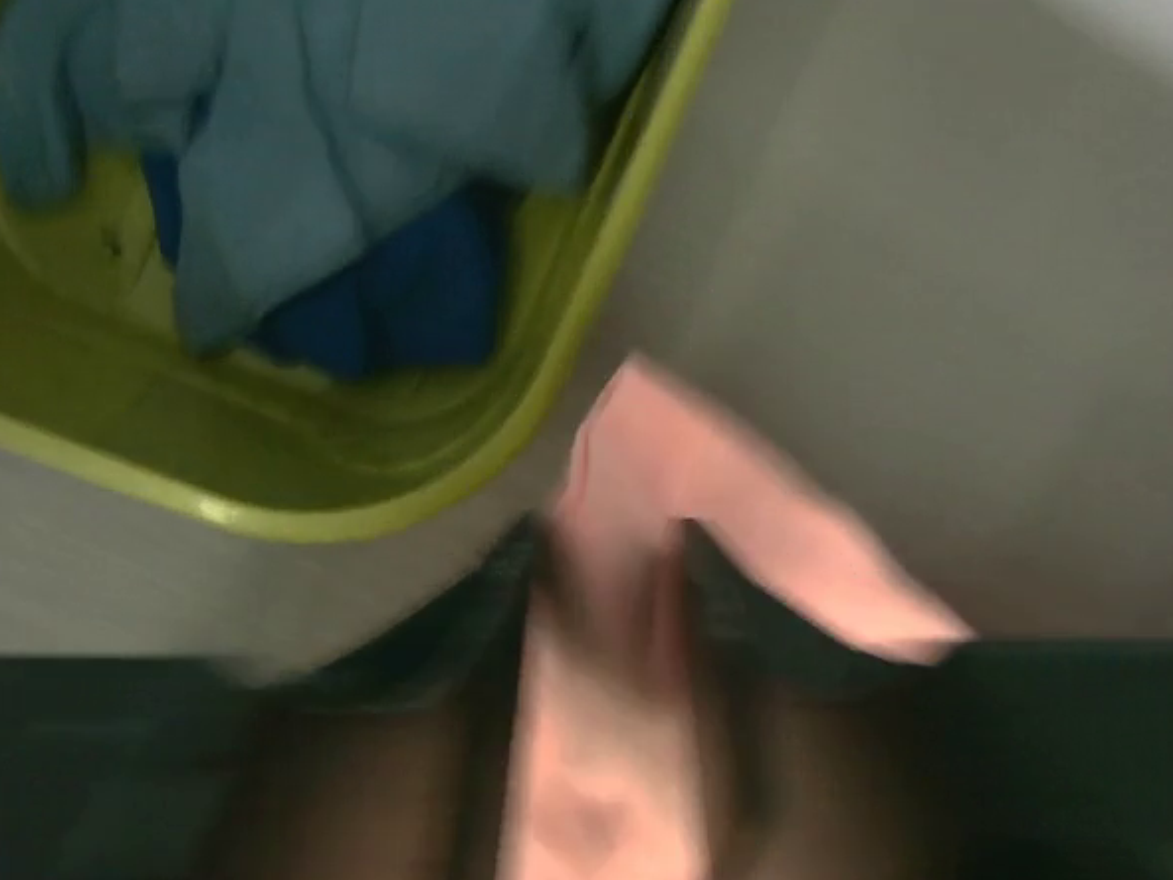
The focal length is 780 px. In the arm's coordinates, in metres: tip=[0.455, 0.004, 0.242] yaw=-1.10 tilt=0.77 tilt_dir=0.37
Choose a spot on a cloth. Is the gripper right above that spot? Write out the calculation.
Cloth: pixel (371, 80)
Where the gripper would land: (572, 418)
Offset right in the image ≈ -0.072 m
Offset up in the image ≈ 0.127 m
Image right, in the arm's axes = (cos(yaw), sin(yaw)) = (cos(-1.10), sin(-1.10)) = (0.454, -0.891)
Image up, in the arm's axes = (-sin(yaw), cos(yaw)) = (0.891, 0.454)
Move = offset right * image right + offset up * image up = -0.072 * (0.454, -0.891) + 0.127 * (0.891, 0.454) = (0.080, 0.122) m
Target = tip + move = (0.455, 0.004) + (0.080, 0.122) = (0.535, 0.126) m
Distance to move = sqrt(0.080^2 + 0.122^2) = 0.146 m
Lined up (within 0.02 m)? 0.146 >= 0.02, so no
